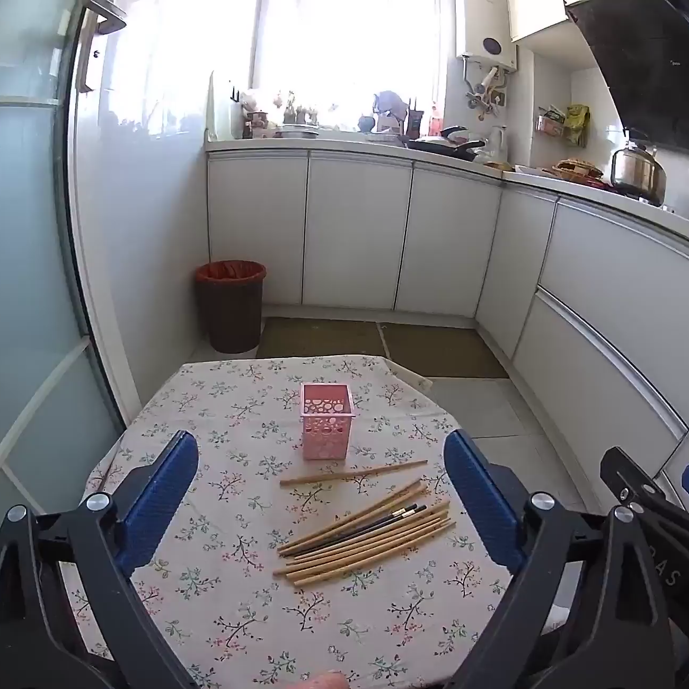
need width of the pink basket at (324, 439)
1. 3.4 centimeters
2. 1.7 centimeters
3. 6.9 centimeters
3.
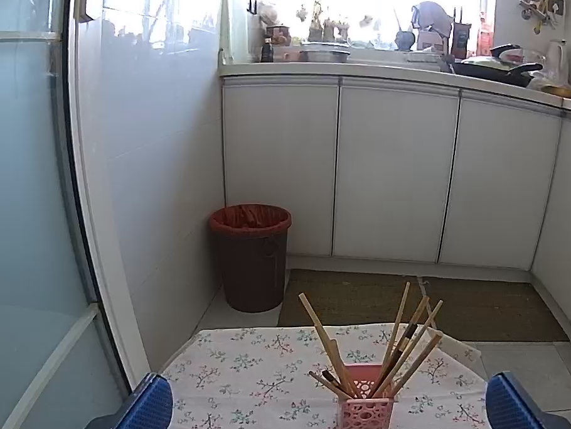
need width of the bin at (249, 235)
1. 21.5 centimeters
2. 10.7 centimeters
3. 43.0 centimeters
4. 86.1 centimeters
1.
